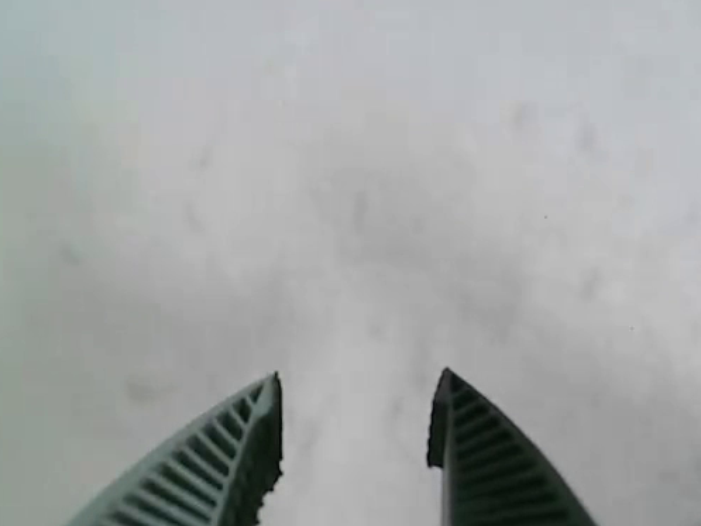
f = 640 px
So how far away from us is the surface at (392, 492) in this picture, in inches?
6.7
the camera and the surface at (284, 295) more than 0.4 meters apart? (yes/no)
No
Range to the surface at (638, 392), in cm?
18.0
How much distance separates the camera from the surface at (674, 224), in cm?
19.5
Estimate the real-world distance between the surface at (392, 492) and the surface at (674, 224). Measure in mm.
114
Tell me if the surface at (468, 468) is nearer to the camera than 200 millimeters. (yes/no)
Yes
